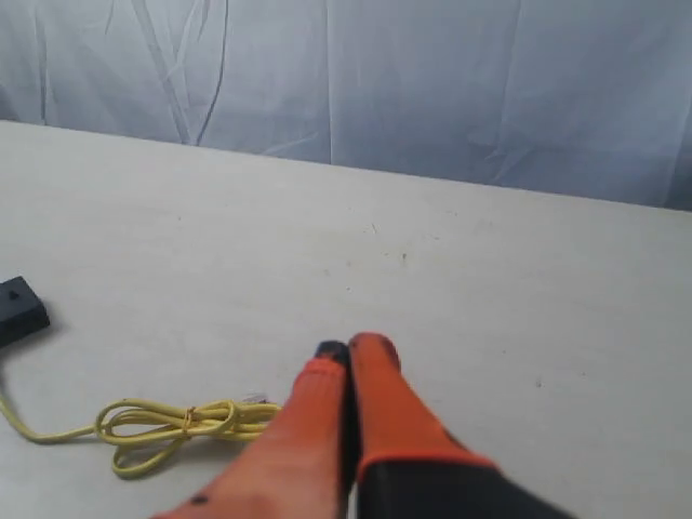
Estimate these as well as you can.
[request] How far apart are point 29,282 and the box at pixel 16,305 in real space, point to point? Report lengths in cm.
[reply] 7.1
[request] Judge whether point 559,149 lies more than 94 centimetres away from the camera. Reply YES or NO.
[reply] NO.
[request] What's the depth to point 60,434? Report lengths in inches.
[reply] 14.3
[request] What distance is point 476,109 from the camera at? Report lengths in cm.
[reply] 73.5
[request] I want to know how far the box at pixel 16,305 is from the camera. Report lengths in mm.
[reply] 437
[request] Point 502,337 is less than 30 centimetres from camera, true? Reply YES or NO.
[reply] NO.
